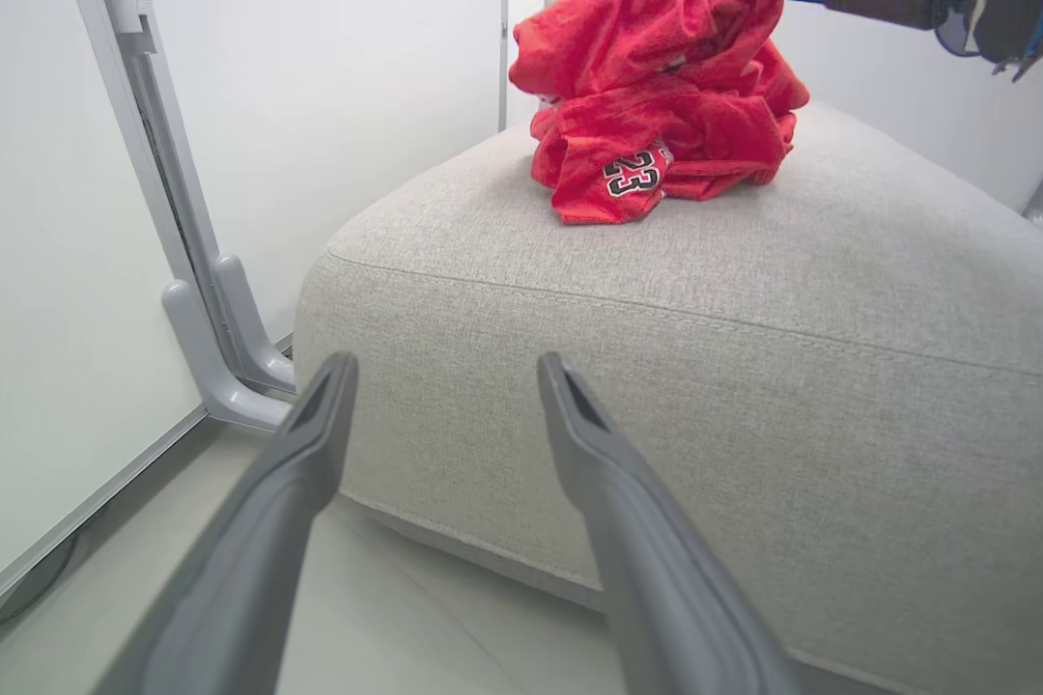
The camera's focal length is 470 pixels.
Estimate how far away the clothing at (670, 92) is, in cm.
30.2
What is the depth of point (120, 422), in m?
0.50
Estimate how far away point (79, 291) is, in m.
0.44
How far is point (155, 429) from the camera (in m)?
0.55
